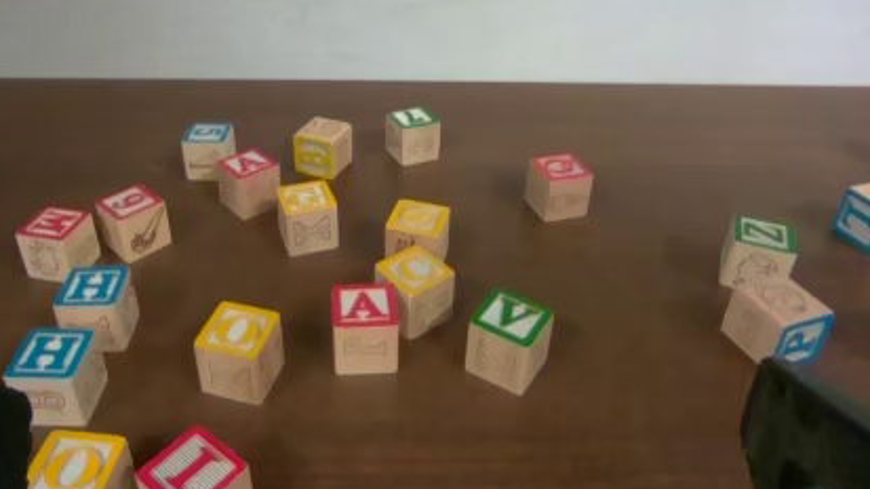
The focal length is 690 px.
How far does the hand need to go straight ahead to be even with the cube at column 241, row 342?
0.165 m
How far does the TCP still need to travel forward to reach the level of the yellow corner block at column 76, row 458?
0.106 m
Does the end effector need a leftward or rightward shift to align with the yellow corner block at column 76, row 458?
Left
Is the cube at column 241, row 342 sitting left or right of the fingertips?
Left
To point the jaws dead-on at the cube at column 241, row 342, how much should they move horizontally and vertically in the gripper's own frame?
Left 0.054 m, down 0.126 m
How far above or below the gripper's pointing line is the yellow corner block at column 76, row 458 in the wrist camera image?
Down 0.131 m
